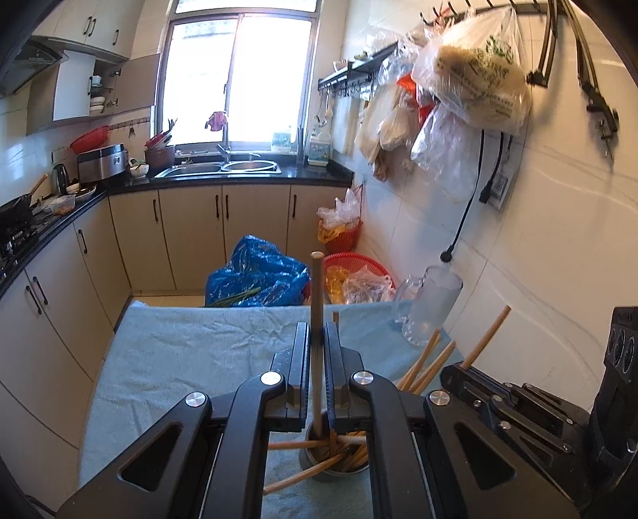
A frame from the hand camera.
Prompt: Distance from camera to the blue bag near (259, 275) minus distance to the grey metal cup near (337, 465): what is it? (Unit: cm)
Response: In this image, the blue bag near (259, 275) is behind the grey metal cup near (337, 465) by roughly 60.8 cm.

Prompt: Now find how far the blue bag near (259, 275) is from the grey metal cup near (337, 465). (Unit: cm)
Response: Measured in 3D, the distance from the grey metal cup near (337, 465) to the blue bag near (259, 275) is 66.6 cm.

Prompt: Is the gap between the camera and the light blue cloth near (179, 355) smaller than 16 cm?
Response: no

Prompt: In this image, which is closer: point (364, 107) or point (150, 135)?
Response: Between point (364, 107) and point (150, 135), the one that comes first in depth is point (364, 107).

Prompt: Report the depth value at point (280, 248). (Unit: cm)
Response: The range from the camera to point (280, 248) is 143.1 cm.

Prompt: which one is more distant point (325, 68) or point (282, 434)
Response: Of point (325, 68) and point (282, 434), the more distant from the viewpoint is point (325, 68).

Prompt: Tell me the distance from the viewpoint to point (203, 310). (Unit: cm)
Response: Point (203, 310) has a depth from the camera of 46.0 cm.

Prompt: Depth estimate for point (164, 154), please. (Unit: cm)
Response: The distance between the lens and point (164, 154) is 124.6 cm.

